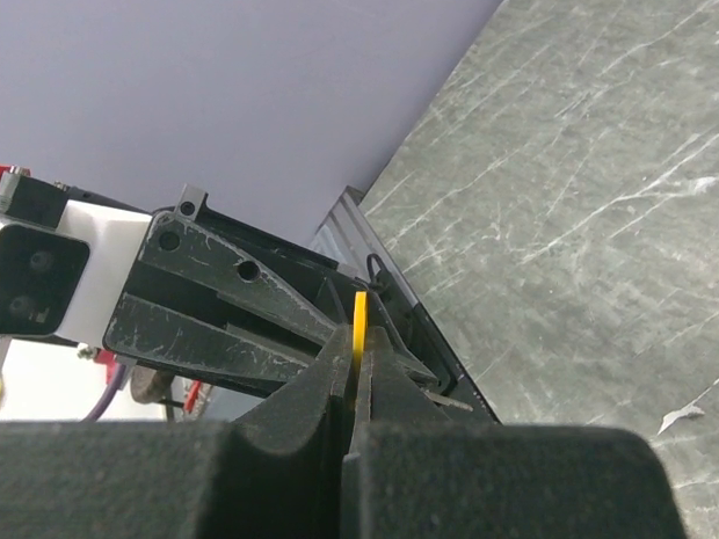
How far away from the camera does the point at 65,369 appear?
300.9 cm

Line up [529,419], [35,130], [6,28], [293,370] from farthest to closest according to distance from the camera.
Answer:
1. [35,130]
2. [6,28]
3. [529,419]
4. [293,370]

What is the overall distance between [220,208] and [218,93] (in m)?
0.169

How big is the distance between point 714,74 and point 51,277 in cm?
49.0

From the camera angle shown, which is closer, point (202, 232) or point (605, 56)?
point (202, 232)

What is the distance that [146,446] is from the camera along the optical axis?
0.033 metres

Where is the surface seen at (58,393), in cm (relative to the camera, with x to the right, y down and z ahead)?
(-170.3, 70.3, 290.6)

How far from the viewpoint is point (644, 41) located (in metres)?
0.465

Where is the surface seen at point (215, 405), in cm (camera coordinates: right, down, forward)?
(-26.3, 24.8, 93.0)

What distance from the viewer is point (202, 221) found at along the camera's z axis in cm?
21.8

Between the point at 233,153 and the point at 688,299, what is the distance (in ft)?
1.871

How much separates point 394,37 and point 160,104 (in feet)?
1.042

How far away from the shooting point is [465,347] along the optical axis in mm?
520

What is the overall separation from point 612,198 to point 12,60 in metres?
0.640

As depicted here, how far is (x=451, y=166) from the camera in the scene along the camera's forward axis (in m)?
0.627

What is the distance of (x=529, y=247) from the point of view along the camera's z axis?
0.494 metres

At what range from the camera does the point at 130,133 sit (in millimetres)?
646

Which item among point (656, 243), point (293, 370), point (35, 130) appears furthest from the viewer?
point (35, 130)

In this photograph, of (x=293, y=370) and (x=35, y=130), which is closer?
(x=293, y=370)

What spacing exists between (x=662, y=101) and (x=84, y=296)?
0.469 m

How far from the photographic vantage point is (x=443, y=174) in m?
0.633

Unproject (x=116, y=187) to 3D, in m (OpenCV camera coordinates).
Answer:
(-0.322, -0.109, 0.680)

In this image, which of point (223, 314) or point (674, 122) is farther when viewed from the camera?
point (674, 122)
